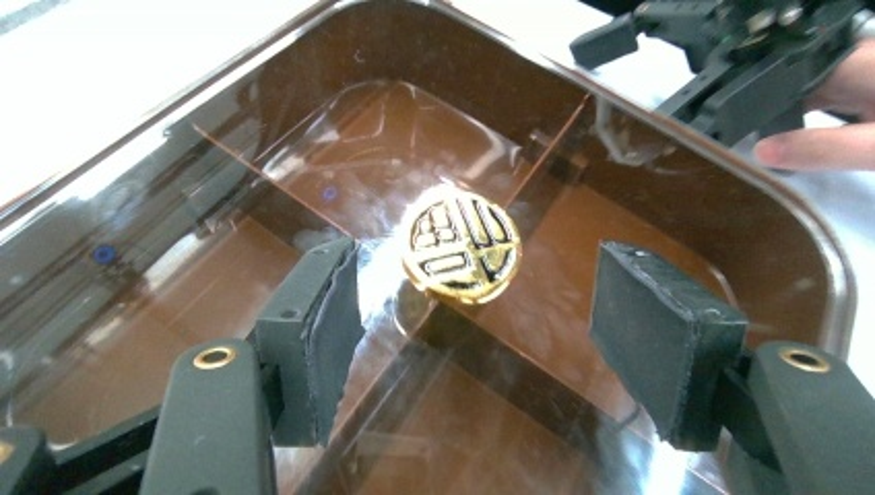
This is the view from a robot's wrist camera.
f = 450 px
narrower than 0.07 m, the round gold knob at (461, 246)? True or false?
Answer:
true
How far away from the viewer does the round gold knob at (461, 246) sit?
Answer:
Roughly 4.8 in from the viewpoint.
